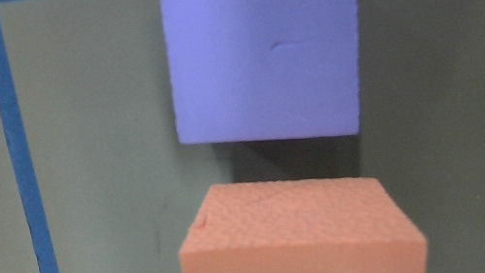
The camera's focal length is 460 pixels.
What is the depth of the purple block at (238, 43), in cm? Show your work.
Actual size ≈ 5.9 cm
Edges: (167, 48), (356, 36)
Size in pixels = √((356 − 167)² + (48 − 36)²) = 189 px
Distance = focal length × actual size / size in pixels = 460 × 5.9 / 189 = 14.4 cm
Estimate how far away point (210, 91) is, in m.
0.148
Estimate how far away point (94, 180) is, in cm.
22.1
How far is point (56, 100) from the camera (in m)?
0.211
